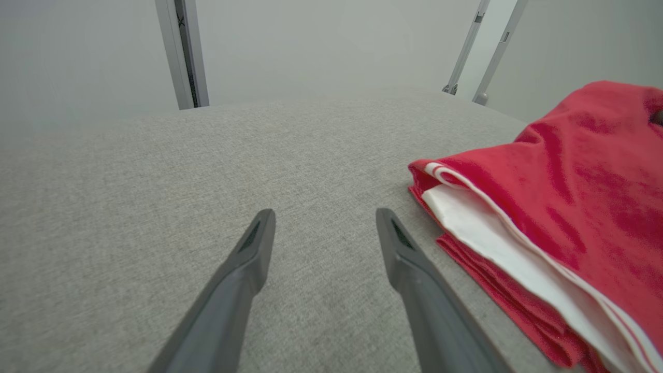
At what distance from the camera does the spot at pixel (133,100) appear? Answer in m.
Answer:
About 0.462 m from the camera.
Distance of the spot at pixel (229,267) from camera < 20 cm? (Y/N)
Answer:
Y.
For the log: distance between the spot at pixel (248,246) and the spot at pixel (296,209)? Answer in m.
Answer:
approx 0.077 m
